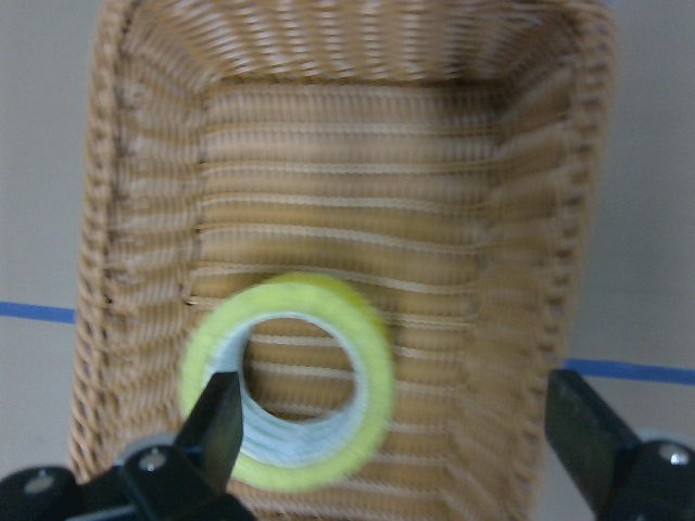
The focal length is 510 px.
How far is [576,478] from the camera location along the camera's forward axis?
0.125 metres

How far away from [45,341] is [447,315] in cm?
26.4

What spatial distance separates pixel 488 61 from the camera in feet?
0.882

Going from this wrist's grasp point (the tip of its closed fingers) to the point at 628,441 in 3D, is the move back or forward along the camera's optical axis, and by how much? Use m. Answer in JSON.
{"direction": "back", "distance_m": 0.051}

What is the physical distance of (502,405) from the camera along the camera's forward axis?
0.266 m

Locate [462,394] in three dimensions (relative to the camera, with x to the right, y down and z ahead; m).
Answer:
(0.061, 0.078, 0.295)

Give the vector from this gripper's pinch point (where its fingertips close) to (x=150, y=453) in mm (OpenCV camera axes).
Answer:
(-52, -1, -60)

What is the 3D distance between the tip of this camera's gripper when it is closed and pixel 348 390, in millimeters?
158

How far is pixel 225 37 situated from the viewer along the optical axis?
10.65 inches

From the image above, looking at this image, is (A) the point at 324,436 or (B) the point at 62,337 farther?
(B) the point at 62,337

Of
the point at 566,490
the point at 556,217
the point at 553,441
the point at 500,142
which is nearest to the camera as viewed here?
the point at 553,441

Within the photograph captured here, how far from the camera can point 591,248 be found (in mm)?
296

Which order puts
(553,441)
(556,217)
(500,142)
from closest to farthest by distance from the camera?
1. (553,441)
2. (556,217)
3. (500,142)

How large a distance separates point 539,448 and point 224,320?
0.573ft

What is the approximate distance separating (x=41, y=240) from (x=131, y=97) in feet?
0.446

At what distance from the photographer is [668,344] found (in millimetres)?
301

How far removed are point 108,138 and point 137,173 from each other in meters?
0.026

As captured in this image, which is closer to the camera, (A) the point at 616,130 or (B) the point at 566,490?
(A) the point at 616,130

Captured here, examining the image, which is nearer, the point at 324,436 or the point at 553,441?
the point at 553,441

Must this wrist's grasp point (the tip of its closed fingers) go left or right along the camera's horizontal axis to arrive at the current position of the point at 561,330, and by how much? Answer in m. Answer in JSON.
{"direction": "right", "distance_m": 0.085}

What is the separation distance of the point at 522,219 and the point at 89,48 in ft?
0.913

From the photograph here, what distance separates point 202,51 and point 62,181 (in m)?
0.130

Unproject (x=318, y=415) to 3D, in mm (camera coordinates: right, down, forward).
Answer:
(-24, 97, 315)

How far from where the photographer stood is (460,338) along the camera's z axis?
298 mm

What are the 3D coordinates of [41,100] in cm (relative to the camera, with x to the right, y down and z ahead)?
(-19.9, -10.1, 32.0)

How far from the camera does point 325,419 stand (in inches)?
11.97

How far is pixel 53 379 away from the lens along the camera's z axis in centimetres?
33.8
